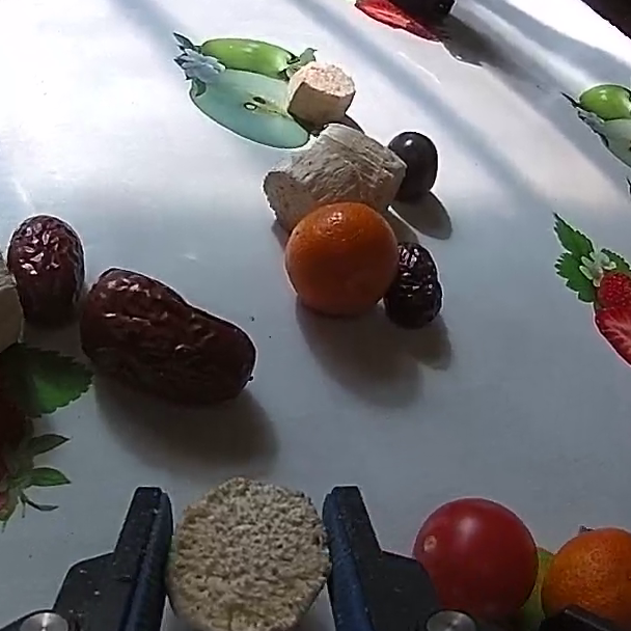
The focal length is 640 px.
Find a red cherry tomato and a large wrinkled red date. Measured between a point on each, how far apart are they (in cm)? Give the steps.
Red cherry tomato: pixel (477, 549), depth ≈ 13.0 cm
Large wrinkled red date: pixel (148, 338), depth ≈ 14.4 cm
Offset across the image ≈ 8.7 cm
Depth offset = 14.4 − 13.0 = 1.4 cm
Distance = √(offset across the image² + depth offset²) = √(8.7² + 1.4²) = 8.8 cm
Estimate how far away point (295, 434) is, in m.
0.164
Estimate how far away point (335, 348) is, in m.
0.185
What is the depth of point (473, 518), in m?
0.135
